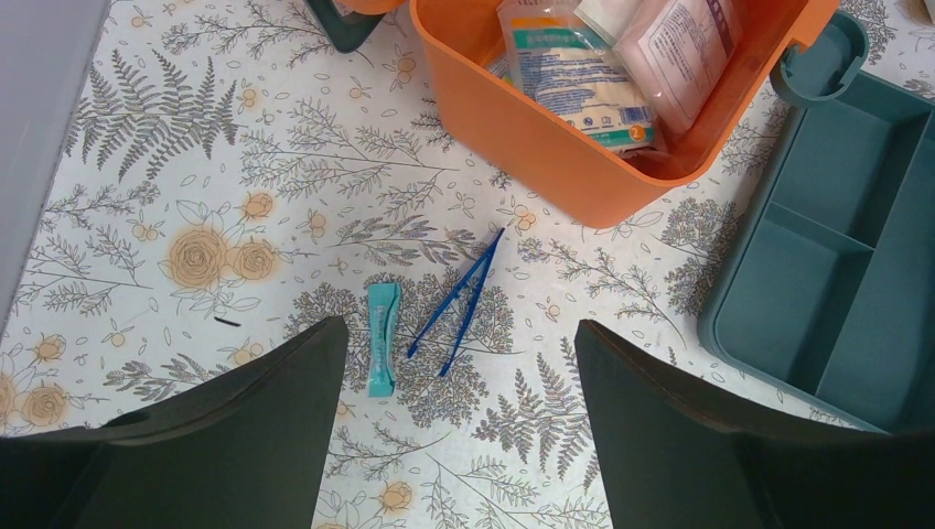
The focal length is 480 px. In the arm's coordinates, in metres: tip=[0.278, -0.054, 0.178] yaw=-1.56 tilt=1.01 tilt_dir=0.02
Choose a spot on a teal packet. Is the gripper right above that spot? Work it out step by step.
Teal packet: pixel (384, 292)
Spot straight below the gripper: (468, 332)
Error right in the picture ≈ -0.058 m
Error up in the picture ≈ 0.026 m
Picture right, in the arm's axes = (cos(yaw), sin(yaw)) = (cos(-1.56), sin(-1.56)) = (0.011, -1.000)
Picture up, in the arm's axes = (-sin(yaw), cos(yaw)) = (1.000, 0.011)
Move = error right * picture right + error up * picture up = -0.058 * (0.011, -1.000) + 0.026 * (1.000, 0.011) = (0.025, 0.058) m
New position = tip + move = (0.278, -0.054) + (0.025, 0.058) = (0.303, 0.004) m
Length of the move = sqrt(0.025^2 + 0.058^2) = 0.063 m
Lined up (within 0.02 m)? 0.063 >= 0.02, so no
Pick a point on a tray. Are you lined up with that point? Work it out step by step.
Tray: pixel (816, 319)
Spot straight below the gripper: (468, 332)
Error right in the picture ≈ 0.235 m
Error up in the picture ≈ 0.008 m
Picture right, in the arm's axes = (cos(yaw), sin(yaw)) = (cos(-1.56), sin(-1.56)) = (0.011, -1.000)
Picture up, in the arm's axes = (-sin(yaw), cos(yaw)) = (1.000, 0.011)
Move = error right * picture right + error up * picture up = 0.235 * (0.011, -1.000) + 0.008 * (1.000, 0.011) = (0.011, -0.235) m
New position = tip + move = (0.278, -0.054) + (0.011, -0.235) = (0.289, -0.289) m
Length of the move = sqrt(0.011^2 + (-0.235)^2) = 0.235 m
Lined up (within 0.02 m)? 0.235 >= 0.02, so no
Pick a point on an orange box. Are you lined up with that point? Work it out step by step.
Orange box: pixel (599, 186)
Spot straight below the gripper: (468, 332)
Error right in the picture ≈ 0.067 m
Error up in the picture ≈ 0.072 m
Picture right, in the arm's axes = (cos(yaw), sin(yaw)) = (cos(-1.56), sin(-1.56)) = (0.011, -1.000)
Picture up, in the arm's axes = (-sin(yaw), cos(yaw)) = (1.000, 0.011)
Move = error right * picture right + error up * picture up = 0.067 * (0.011, -1.000) + 0.072 * (1.000, 0.011) = (0.073, -0.066) m
New position = tip + move = (0.278, -0.054) + (0.073, -0.066) = (0.351, -0.120) m
Length of the move = sqrt(0.073^2 + (-0.066)^2) = 0.098 m
Lined up (within 0.02 m)? 0.098 >= 0.02, so no
